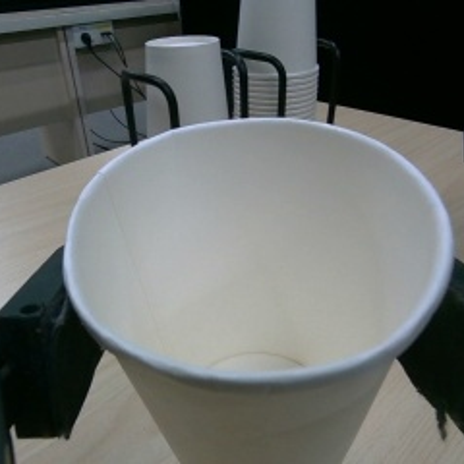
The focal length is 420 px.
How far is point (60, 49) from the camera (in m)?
1.576
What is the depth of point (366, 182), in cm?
8.4
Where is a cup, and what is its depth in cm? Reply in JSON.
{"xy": [256, 281], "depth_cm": 12.1}
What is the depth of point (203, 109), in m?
0.303
